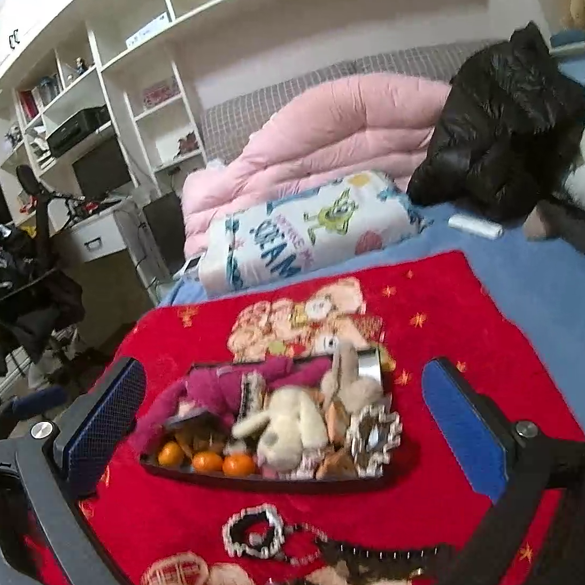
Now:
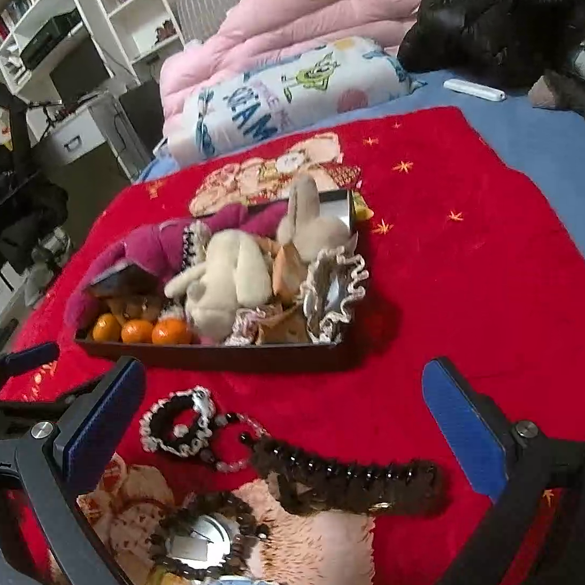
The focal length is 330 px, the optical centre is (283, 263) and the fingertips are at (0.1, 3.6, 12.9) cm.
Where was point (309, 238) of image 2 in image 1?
[353, 396]
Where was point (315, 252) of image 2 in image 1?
[358, 407]
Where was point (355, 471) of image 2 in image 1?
[398, 553]
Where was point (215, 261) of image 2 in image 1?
[281, 415]
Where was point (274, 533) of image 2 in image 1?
out of view
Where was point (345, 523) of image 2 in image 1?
out of view
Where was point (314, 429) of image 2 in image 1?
[365, 531]
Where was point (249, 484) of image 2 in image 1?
[319, 571]
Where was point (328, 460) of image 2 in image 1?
[379, 549]
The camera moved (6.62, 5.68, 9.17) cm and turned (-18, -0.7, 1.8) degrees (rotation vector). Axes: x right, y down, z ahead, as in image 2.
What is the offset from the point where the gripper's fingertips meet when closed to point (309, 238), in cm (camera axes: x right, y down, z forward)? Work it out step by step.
Match in image 1: (353, 396)
Lens distortion: too large to triangulate
Depth ~ 29.1 cm
Right of the camera = (x - centre x) * depth / focal length = (309 - 283) * 29.1 / 330 = 2.3 cm
Down from the camera = (y - centre y) * depth / focal length = (238 - 263) * 29.1 / 330 = -2.2 cm
Offset = (right, down, depth) - fingertips = (2.3, -2.2, 29.1) - (0.1, 3.6, 12.9) = (2.2, -5.8, 16.2) cm
Between the fingers? no
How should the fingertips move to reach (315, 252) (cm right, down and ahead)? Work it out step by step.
Match in image 1: (358, 407)
Lens distortion: too large to triangulate
Depth ~ 28.6 cm
Right of the camera = (x - centre x) * depth / focal length = (315 - 283) * 28.6 / 330 = 2.8 cm
Down from the camera = (y - centre y) * depth / focal length = (252 - 263) * 28.6 / 330 = -1.0 cm
Offset = (right, down, depth) - fingertips = (2.8, -1.0, 28.6) - (0.1, 3.6, 12.9) = (2.7, -4.6, 15.7) cm
Between the fingers? no
